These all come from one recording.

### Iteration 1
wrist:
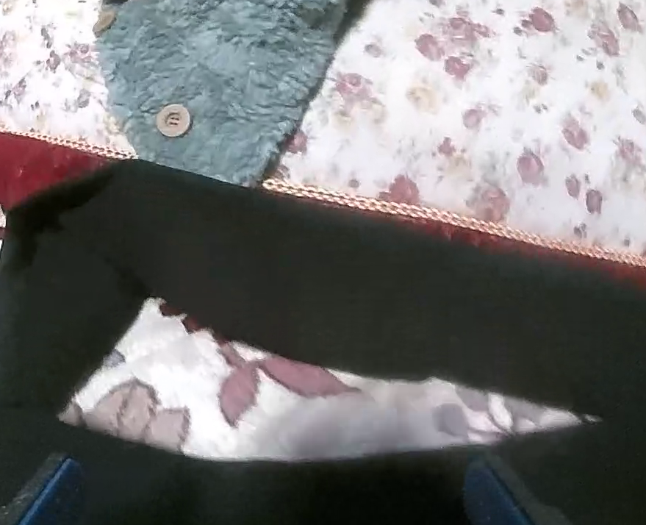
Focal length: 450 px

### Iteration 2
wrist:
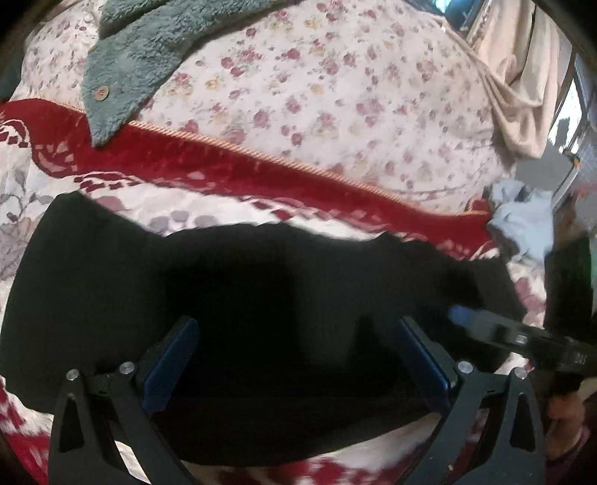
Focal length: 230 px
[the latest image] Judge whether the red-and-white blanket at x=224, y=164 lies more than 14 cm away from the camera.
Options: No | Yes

Yes

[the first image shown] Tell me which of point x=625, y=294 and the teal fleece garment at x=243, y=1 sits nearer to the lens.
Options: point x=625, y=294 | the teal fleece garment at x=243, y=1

point x=625, y=294

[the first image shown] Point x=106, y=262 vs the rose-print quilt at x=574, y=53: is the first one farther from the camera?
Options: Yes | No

No

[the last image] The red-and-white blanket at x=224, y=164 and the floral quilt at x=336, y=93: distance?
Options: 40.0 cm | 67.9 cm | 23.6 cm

23.6 cm

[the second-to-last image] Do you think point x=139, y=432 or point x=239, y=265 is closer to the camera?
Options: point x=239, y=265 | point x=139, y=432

point x=139, y=432

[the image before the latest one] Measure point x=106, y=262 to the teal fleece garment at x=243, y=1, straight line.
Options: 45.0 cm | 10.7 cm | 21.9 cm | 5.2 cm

21.9 cm

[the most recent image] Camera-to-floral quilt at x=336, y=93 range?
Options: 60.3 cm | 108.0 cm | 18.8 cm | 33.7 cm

33.7 cm

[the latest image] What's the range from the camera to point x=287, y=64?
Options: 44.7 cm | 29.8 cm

29.8 cm

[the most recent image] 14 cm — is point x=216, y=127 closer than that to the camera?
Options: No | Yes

No

